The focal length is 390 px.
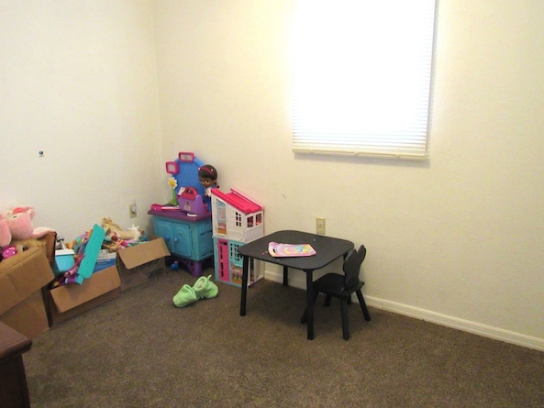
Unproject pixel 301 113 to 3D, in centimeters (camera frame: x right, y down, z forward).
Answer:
(19, -58, 250)

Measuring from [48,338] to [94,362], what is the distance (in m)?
0.40

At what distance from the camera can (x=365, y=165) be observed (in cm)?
235

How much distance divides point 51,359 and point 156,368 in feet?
1.82

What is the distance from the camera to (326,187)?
2526 mm

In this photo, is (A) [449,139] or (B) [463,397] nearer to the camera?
(B) [463,397]

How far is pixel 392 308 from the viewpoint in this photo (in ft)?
7.99

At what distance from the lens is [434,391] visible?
1.75m

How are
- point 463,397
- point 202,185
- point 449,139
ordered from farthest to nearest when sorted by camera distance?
point 202,185 > point 449,139 > point 463,397

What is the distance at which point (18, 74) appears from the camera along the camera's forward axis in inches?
89.5

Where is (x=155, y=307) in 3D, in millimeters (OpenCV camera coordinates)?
(-748, 665, 2498)

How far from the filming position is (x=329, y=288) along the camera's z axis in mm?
2201

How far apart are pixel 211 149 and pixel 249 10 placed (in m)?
1.02

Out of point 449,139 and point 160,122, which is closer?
point 449,139

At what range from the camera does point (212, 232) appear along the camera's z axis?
9.80ft

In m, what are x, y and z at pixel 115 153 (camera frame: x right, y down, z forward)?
(-1.18, -0.38, 2.91)

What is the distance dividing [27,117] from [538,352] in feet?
10.3

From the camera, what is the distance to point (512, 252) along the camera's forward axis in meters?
2.03

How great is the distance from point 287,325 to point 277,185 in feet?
3.14

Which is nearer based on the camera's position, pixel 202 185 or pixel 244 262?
pixel 244 262

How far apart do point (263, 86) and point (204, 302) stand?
1501 millimetres

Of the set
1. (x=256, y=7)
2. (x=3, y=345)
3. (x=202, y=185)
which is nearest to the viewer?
(x=3, y=345)

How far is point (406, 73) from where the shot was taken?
82.8 inches
